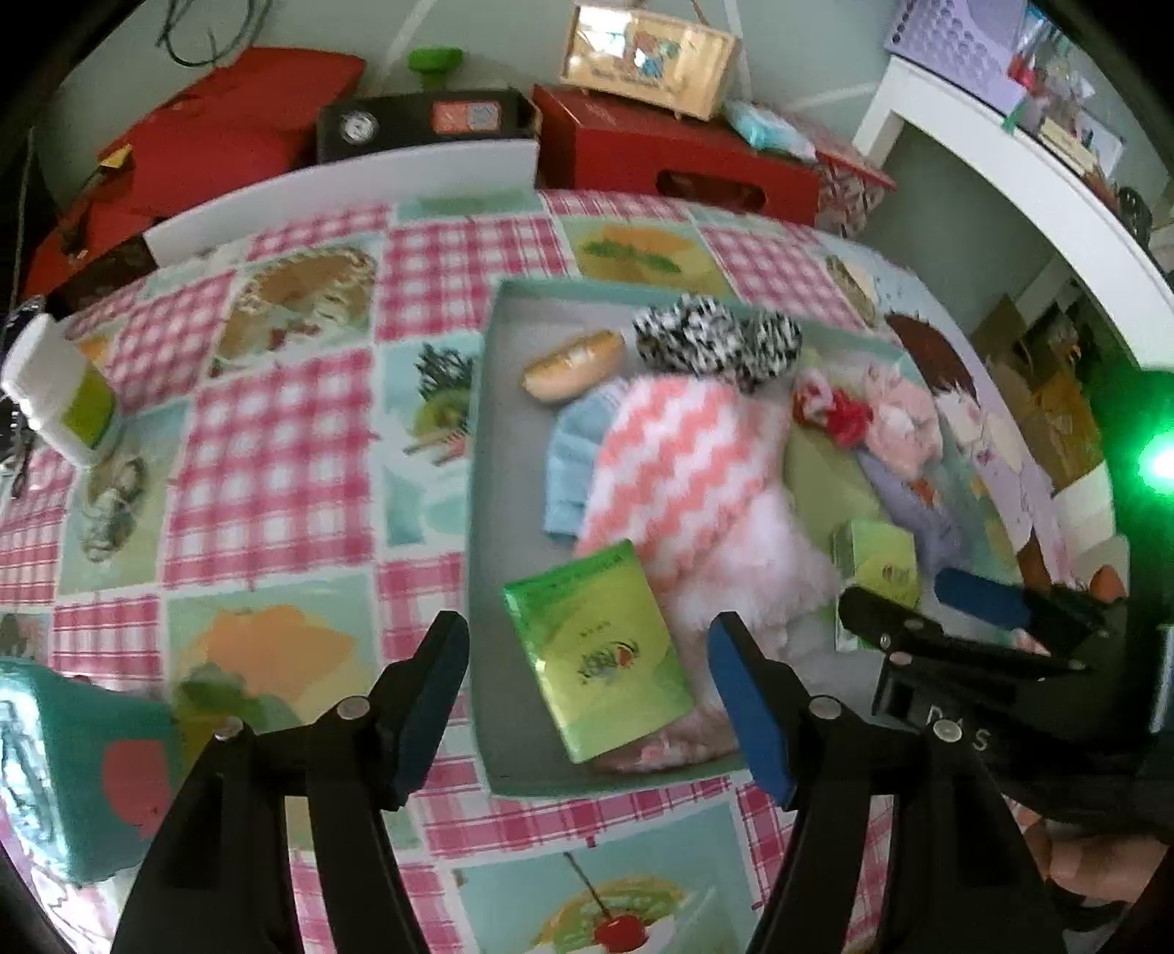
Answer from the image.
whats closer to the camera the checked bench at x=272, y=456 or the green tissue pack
The green tissue pack.
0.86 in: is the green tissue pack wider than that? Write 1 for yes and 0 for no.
1
